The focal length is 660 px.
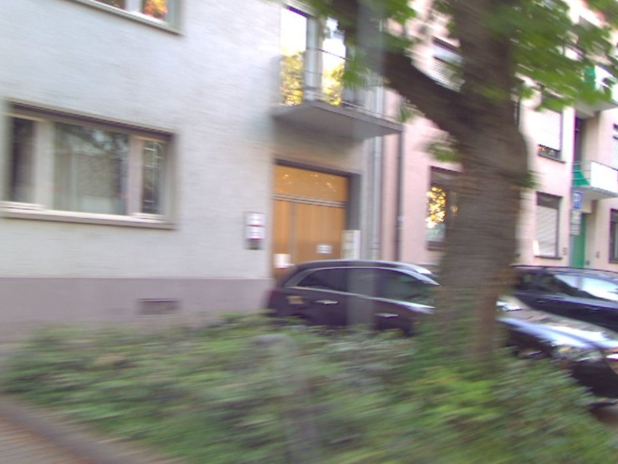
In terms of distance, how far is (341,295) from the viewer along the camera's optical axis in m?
8.75

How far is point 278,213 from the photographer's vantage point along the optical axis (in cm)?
1312

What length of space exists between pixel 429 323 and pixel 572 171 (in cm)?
2015

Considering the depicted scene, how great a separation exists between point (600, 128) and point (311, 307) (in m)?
20.2

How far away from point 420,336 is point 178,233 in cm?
633

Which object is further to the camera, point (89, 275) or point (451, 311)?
point (89, 275)

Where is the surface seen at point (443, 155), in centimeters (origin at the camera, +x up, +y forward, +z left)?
(61, 589, -109)

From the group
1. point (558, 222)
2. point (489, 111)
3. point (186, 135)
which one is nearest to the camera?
point (489, 111)

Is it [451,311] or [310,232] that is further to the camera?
[310,232]

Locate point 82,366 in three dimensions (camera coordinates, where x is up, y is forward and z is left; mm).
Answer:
(-1216, 5937, 2112)

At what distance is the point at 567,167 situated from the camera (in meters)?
23.3

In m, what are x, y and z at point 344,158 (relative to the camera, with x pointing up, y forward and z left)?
(1.47, 14.30, -0.70)

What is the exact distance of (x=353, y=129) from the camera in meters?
14.2

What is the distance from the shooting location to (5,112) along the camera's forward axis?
336 inches

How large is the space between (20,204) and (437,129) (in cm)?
593

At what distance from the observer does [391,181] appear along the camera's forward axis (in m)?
15.4

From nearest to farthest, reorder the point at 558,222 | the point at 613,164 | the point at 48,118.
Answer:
the point at 48,118, the point at 558,222, the point at 613,164

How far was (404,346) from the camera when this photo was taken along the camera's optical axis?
5.37m

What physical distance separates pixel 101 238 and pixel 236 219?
2.90 meters

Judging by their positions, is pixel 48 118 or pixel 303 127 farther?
pixel 303 127

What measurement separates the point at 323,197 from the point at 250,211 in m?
2.62

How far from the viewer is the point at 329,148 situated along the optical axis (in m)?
13.9

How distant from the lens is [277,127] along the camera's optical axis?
12664 millimetres
